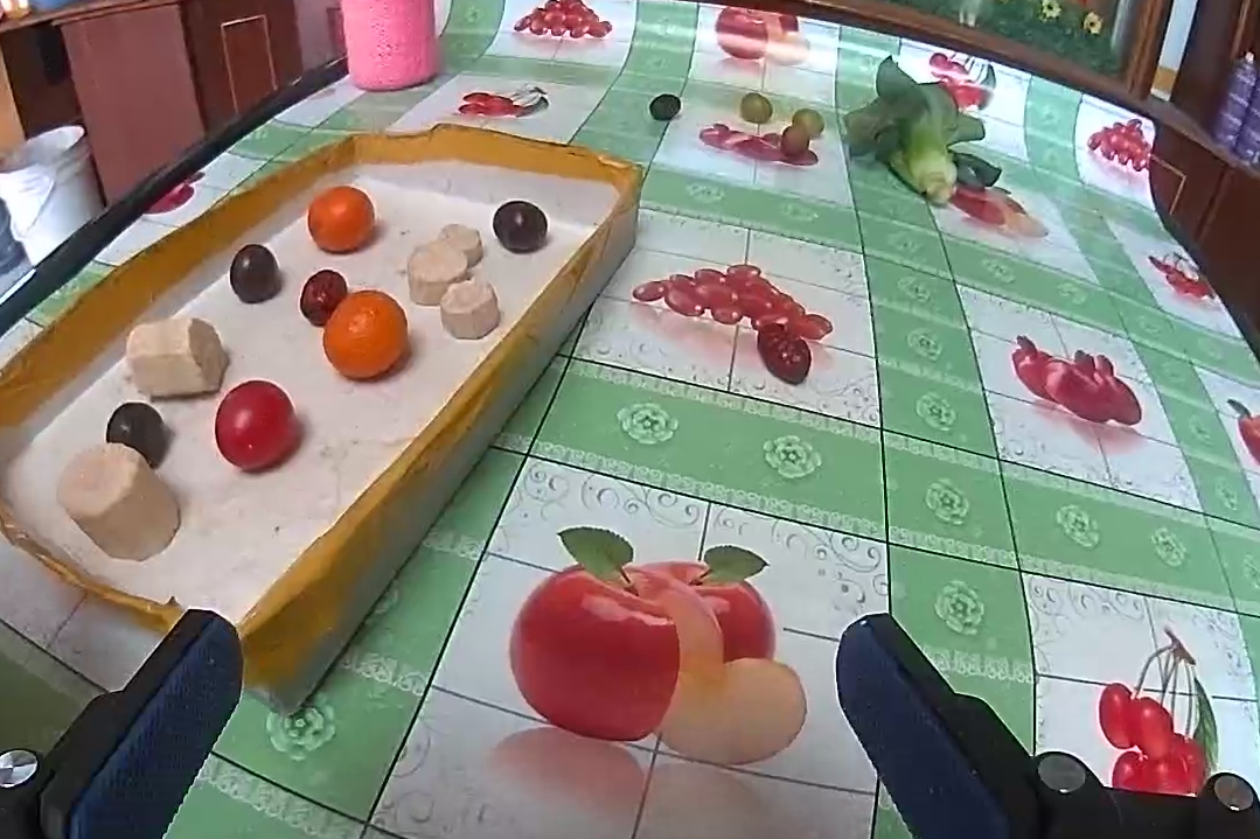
[request] If the beige fruit chunk at x=113, y=491's image x-coordinate (increasing rightward) were mistakenly reported using the tan chunk at x=470, y=307's, would the value be too large or too small?
[reply] too large
[request] Going from the top of the image toward the bottom, which do you get to later: the beige fruit chunk at x=113, y=491 or the small orange at x=366, y=333?
[reply] the beige fruit chunk
[request] As the camera sees it, on which side, right or left, is the tan chunk at x=470, y=307 free to be touched without a sideways swipe also catching the beige fruit chunk at x=113, y=491?
[reply] right
